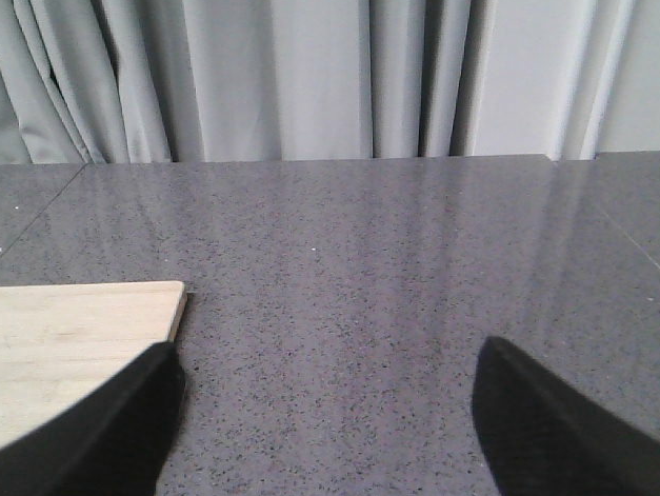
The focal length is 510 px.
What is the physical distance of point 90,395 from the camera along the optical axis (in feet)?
0.303

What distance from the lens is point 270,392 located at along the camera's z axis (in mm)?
387

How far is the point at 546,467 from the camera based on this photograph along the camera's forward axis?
84 mm

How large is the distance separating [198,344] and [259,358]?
0.055 m

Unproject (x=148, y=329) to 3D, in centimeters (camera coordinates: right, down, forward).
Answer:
(-14.6, 6.5, 42.2)

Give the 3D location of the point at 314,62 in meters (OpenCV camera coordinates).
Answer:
(-0.021, -0.249, 0.690)

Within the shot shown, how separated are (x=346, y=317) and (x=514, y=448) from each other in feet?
1.187

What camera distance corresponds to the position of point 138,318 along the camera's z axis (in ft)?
1.421

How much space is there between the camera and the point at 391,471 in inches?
13.04

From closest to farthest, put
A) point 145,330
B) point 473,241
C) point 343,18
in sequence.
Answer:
1. point 145,330
2. point 473,241
3. point 343,18

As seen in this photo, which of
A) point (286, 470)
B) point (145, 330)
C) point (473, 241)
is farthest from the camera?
point (473, 241)

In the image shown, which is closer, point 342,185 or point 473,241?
point 473,241

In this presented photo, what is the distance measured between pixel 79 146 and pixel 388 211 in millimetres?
453

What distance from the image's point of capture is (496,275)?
1.663ft

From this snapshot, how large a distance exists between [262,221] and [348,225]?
10.2 cm

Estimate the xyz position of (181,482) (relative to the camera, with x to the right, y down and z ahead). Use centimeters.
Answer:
(-9.2, 14.5, 32.7)

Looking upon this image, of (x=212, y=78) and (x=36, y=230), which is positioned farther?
(x=212, y=78)

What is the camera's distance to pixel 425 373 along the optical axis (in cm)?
40.0

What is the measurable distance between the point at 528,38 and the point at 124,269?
573mm

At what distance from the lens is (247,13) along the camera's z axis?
65.7 cm

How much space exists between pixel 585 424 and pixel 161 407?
3.02 inches

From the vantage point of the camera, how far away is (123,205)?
2.106 ft
